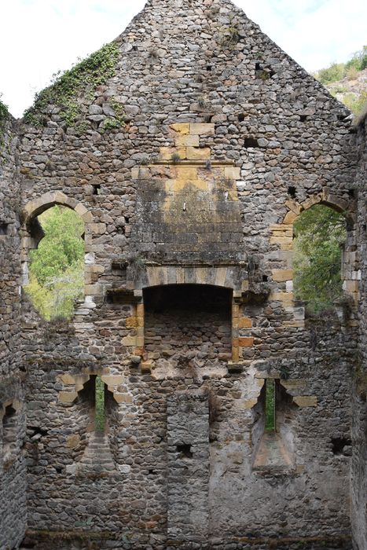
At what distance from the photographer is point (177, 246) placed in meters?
8.93

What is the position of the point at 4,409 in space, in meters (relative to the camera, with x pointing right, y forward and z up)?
(-3.06, 8.23, -2.30)

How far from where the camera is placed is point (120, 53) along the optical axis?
9.30 metres

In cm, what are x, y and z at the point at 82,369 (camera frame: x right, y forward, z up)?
(-191, 909, -178)

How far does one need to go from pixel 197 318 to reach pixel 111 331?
1.69 metres

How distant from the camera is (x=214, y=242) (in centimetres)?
895

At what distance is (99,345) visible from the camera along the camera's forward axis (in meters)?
9.12

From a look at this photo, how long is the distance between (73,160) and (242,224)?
3.43m

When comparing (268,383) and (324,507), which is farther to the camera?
(268,383)

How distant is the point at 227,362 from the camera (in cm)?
920

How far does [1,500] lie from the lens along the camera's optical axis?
8023mm

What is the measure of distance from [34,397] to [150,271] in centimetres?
327

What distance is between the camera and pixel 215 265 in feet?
29.1

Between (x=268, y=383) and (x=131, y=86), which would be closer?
(x=131, y=86)

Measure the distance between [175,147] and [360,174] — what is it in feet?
11.5

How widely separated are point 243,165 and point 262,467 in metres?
5.77

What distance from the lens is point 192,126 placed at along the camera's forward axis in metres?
9.24

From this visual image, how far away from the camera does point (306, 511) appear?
909cm

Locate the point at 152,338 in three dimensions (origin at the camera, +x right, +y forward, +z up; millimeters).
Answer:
(-598, 9406, -1233)

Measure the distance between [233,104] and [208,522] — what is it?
784cm

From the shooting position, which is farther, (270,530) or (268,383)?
(268,383)
